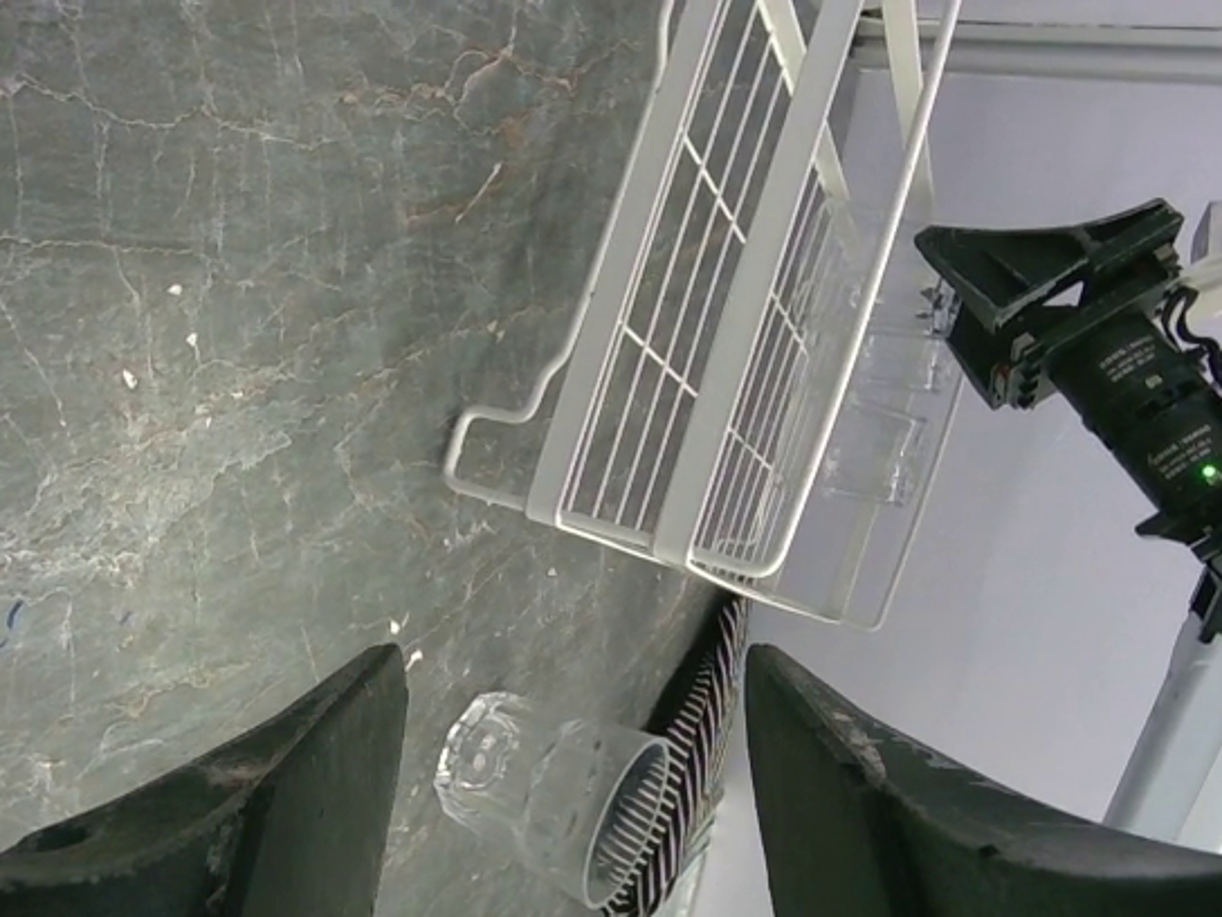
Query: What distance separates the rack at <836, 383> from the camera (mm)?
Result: 295 millimetres
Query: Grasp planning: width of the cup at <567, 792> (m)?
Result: 0.067 metres
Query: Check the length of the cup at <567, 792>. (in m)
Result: 0.111 metres
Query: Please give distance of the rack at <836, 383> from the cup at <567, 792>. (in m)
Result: 0.211 metres
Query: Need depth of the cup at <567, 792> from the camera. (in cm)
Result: 38.9 centimetres
